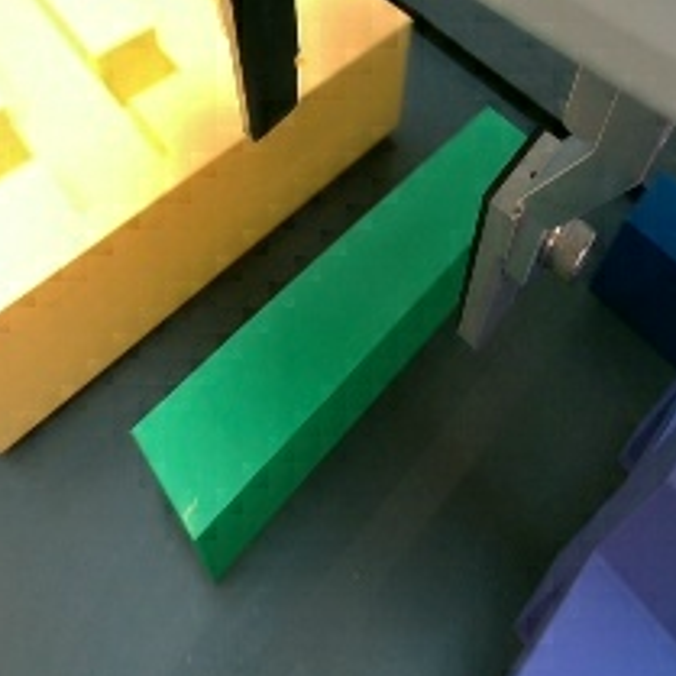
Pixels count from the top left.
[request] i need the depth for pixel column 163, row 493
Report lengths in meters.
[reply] Somewhere near 0.195 m.
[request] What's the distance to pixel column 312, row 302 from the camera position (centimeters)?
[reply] The camera is 19.2 cm from pixel column 312, row 302.
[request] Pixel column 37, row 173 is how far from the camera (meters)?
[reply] It's roughly 0.192 m from the lens.
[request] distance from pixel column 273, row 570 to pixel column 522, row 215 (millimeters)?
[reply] Somewhere around 132 mm.
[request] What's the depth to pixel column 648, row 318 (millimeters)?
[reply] It's 231 mm away.
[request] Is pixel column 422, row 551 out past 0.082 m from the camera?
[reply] yes
